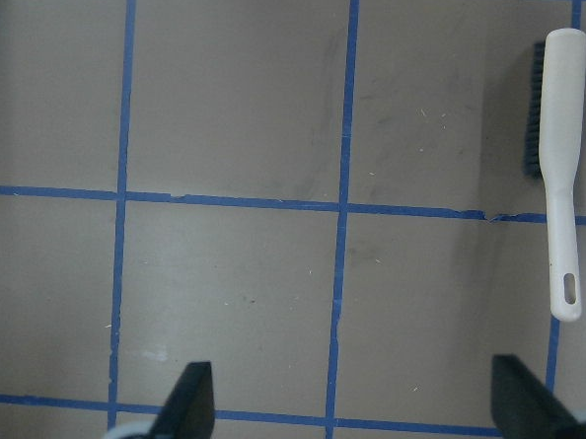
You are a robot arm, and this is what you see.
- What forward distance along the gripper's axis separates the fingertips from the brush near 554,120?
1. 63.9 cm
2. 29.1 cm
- 2. 29.1 cm
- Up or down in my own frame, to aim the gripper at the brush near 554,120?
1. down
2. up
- 2. up
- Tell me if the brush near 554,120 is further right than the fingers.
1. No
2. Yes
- 2. Yes
